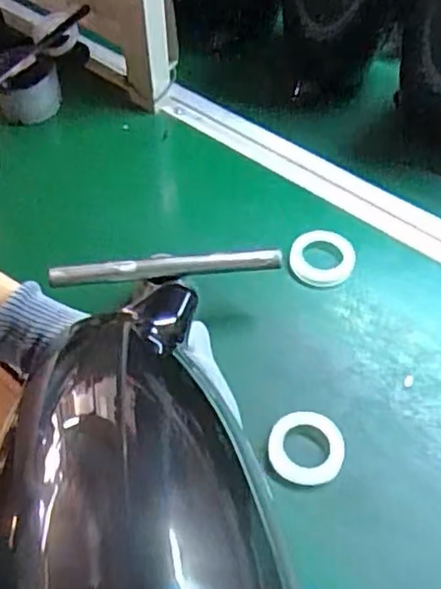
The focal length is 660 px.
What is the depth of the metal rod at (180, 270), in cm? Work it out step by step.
Opposite edges: (48, 277), (283, 257)
Physical size ≈ 20.5 cm
Size in the image = √((283 - 48)² + (277 - 257)²) = 236 px
Distance from the camera = focal length × physical size / size in the image = 660 × 20.5 / 236 = 57.3 cm
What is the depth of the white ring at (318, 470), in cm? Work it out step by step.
Opposite edges: (267, 449), (345, 449)
Physical size ≈ 6.3 cm
Size in the image = 345 - 267 = 78 px
Distance from the camera = focal length × physical size / size in the image = 660 × 6.3 / 78 = 53.3 cm
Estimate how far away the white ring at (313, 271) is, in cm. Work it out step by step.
Opposite edges: (288, 259), (356, 259)
Physical size ≈ 6.4 cm
Size in the image = 356 - 288 = 68 px
Distance from the camera = focal length × physical size / size in the image = 660 × 6.4 / 68 = 62.1 cm
